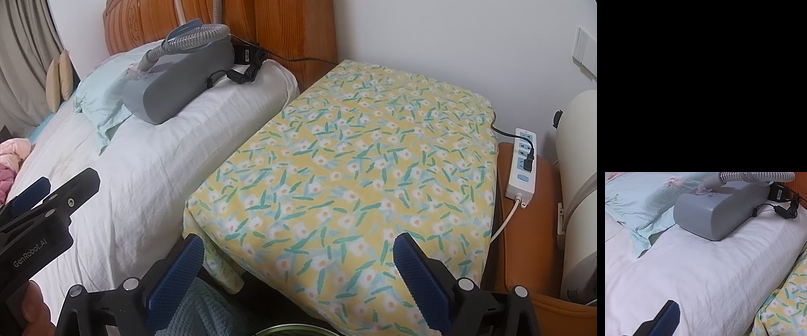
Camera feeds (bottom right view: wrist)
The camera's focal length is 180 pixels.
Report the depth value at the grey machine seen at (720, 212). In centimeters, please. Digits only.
35.0
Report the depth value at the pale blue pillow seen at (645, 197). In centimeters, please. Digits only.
46.6
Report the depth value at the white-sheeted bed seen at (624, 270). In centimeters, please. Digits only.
38.5
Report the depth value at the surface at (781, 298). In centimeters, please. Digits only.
29.3
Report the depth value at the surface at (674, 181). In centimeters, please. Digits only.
49.8
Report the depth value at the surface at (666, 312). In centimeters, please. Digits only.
10.0
